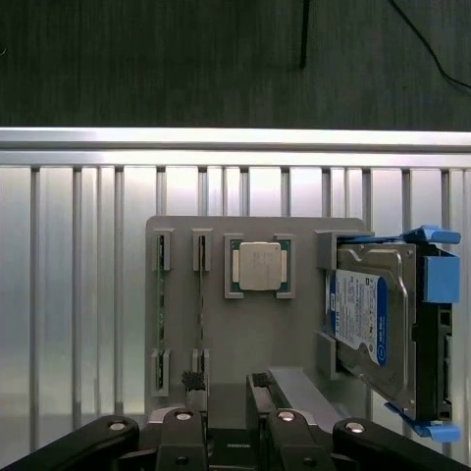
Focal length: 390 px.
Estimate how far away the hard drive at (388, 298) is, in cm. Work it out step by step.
Physical size ≈ 10.0 cm
Edge pixels: (388, 243), (388, 400)
Size in the image = 400 - 243 = 157 px
Distance from the camera = focal length * physical size / size in the image = 390 * 10.0 / 157 = 24.8 cm
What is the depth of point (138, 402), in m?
0.362
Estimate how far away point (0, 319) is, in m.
0.361
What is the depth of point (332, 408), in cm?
27.3
